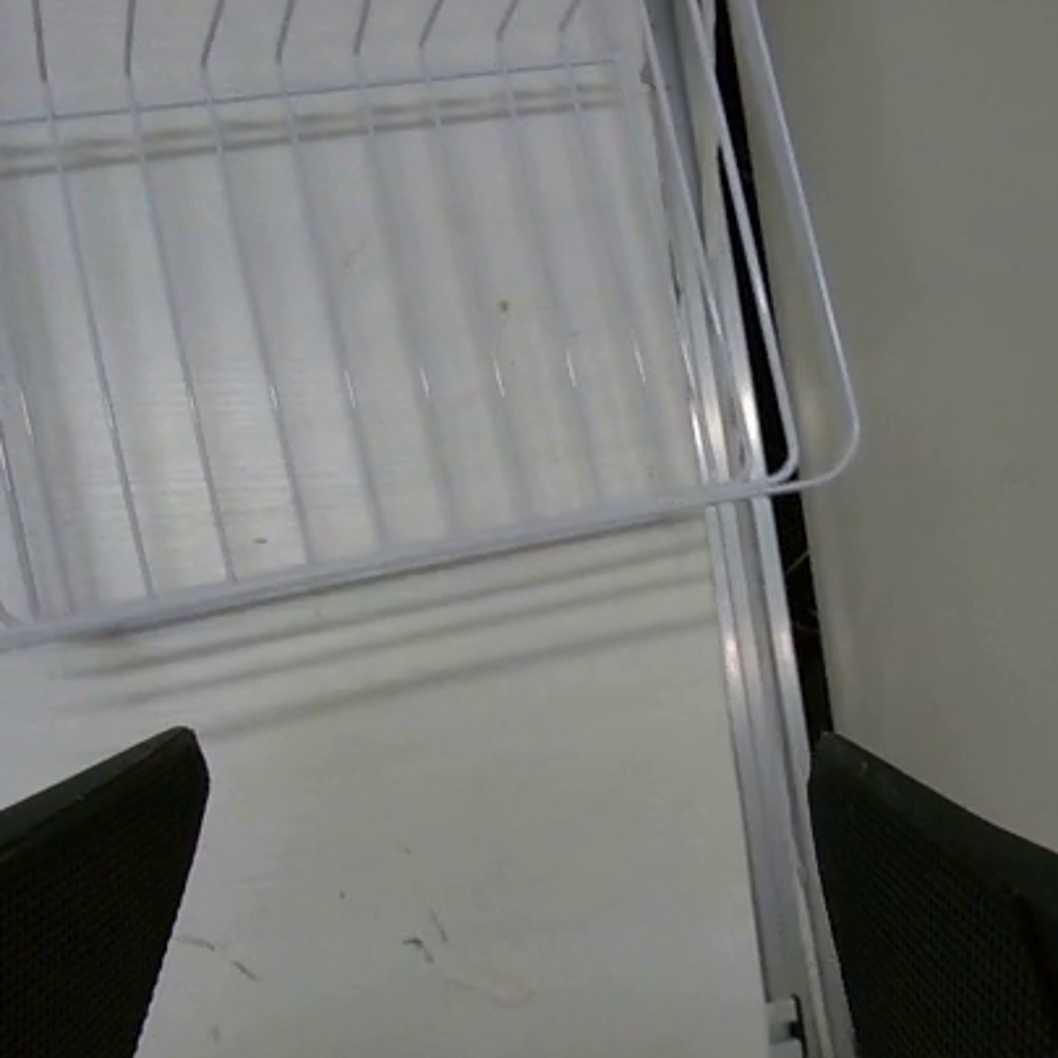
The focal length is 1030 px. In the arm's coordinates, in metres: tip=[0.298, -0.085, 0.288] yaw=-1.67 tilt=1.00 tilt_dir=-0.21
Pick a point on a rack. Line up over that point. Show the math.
Rack: at (239, 301)
Going straight down, the gripper lands at: (420, 749)
Error right in the image ≈ -0.080 m
Error up in the image ≈ 0.184 m
Image right, in the arm's axes = (cos(yaw), sin(yaw)) = (cos(-1.67), sin(-1.67)) = (-0.099, -0.995)
Image up, in the arm's axes = (-sin(yaw), cos(yaw)) = (0.995, -0.099)
Move = error right × image right + error up × image up = -0.080 × (-0.099, -0.995) + 0.184 × (0.995, -0.099) = (0.191, 0.061) m
Target = tip + move = (0.298, -0.085) + (0.191, 0.061) = (0.489, -0.024) m
Length of the move = √(0.191² + 0.061²) = 0.201 m
Lined up before moving (within 0.02 m)? 0.201 ≥ 0.02, so no
